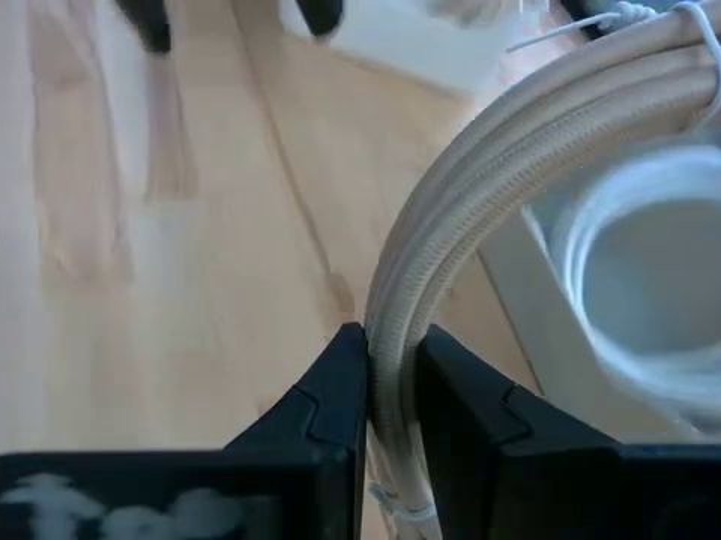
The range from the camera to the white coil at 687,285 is 323 millimeters.
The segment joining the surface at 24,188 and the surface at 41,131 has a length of 42 millimeters.
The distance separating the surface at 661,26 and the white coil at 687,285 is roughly 302 millimeters.
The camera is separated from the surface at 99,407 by 221 millimeters.
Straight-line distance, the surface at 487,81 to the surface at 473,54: 30 millimeters.
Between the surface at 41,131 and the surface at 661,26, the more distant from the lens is the surface at 41,131.
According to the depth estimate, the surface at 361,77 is 378 millimeters from the camera.
